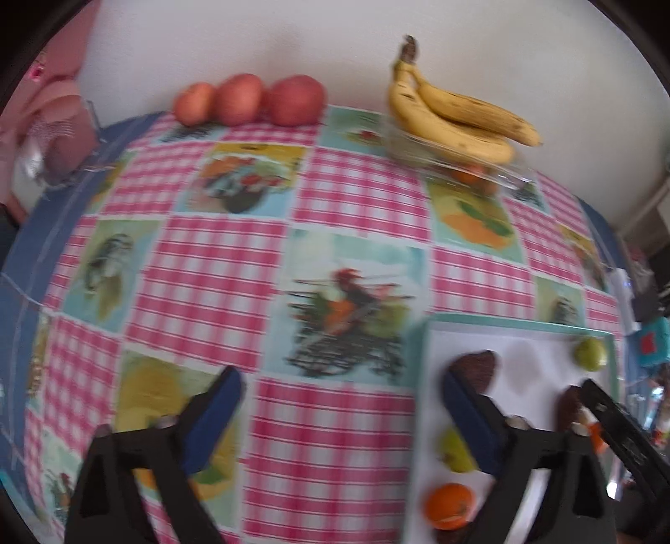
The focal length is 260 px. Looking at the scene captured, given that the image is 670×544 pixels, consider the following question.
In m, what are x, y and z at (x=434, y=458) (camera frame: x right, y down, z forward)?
(0.064, 0.112, 0.140)

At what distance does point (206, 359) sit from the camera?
0.503ft

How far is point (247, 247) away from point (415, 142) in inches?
6.86

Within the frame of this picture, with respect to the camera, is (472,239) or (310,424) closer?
(310,424)

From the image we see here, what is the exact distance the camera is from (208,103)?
237mm

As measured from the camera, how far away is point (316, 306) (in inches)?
7.02

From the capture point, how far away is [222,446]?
13.2cm

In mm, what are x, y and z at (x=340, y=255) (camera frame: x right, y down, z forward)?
(1, -29, 193)

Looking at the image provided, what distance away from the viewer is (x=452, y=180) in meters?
0.251

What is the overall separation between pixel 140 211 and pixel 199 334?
0.155 m

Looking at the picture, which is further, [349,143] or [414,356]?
[349,143]

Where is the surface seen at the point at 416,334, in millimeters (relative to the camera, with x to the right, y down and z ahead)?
(56, 29, 178)

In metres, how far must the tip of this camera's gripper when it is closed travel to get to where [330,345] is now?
0.039

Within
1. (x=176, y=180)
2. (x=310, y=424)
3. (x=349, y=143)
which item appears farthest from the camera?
(x=349, y=143)

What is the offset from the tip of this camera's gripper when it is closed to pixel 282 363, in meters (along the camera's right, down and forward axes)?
(-0.036, 0.010, 0.030)

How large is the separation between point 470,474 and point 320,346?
14.9 cm

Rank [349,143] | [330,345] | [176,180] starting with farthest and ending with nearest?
[349,143], [176,180], [330,345]

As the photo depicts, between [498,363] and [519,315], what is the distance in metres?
0.069

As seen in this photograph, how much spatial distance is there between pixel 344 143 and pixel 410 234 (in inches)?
5.73

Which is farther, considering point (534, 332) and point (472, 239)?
point (472, 239)

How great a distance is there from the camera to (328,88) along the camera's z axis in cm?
27.7

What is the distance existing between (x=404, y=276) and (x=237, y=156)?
8.18 inches

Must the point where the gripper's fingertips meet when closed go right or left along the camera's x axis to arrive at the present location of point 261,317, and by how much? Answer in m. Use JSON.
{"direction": "left", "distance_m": 0.053}

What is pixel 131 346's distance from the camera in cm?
14.6

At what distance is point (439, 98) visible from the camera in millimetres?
192

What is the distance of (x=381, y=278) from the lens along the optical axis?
0.191 meters

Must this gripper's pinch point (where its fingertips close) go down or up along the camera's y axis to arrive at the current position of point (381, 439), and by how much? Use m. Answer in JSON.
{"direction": "down", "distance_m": 0.059}
